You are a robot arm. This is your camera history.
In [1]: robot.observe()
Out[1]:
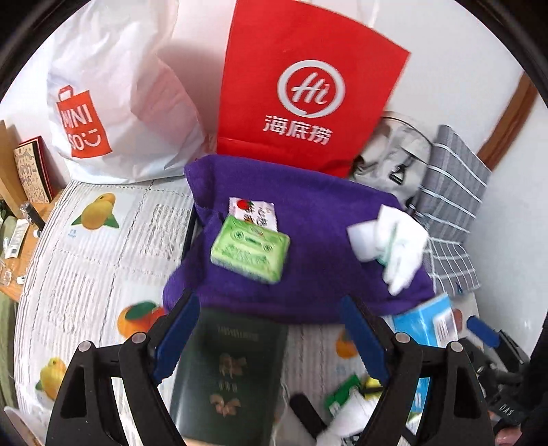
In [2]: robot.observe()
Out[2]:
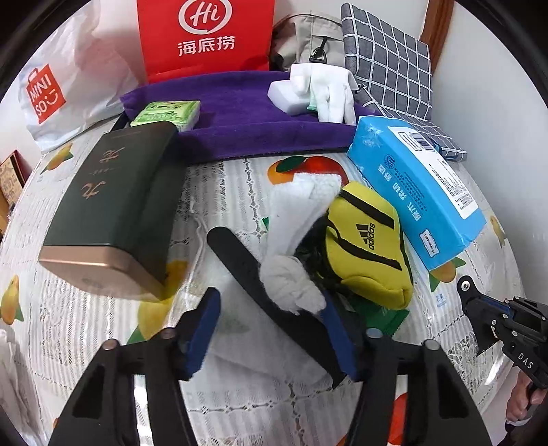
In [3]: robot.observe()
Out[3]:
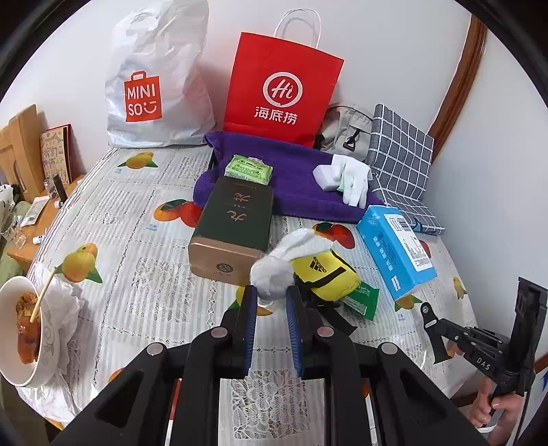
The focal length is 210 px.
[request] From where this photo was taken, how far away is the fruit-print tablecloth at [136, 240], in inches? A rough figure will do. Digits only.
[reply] 9
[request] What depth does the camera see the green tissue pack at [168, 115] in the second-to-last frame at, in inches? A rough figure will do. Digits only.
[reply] 7
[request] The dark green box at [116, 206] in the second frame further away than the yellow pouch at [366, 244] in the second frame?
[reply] no
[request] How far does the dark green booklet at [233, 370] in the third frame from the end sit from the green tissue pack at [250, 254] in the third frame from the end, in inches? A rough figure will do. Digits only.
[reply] 5
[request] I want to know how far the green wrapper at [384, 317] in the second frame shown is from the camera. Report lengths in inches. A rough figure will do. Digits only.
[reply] 5
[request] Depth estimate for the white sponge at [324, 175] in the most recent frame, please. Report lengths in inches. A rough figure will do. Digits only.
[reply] 15
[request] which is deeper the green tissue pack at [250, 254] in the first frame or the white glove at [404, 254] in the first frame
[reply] white glove
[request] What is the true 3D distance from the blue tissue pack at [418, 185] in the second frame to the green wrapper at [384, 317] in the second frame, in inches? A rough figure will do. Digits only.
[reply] 4
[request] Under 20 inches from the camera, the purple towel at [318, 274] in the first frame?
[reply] yes
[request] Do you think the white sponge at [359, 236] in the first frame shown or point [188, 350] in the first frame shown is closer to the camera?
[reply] point [188, 350] in the first frame shown
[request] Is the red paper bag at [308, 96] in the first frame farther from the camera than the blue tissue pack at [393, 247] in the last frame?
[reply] no
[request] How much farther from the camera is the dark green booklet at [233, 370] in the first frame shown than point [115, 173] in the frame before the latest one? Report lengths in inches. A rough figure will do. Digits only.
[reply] 1
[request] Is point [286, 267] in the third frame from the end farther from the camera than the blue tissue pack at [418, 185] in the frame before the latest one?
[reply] yes
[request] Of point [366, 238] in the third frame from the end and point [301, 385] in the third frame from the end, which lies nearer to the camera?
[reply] point [301, 385] in the third frame from the end
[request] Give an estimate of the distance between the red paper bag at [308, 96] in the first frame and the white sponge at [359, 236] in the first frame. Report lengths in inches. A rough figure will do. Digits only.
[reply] 8
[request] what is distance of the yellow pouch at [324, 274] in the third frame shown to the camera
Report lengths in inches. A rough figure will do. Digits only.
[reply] 10
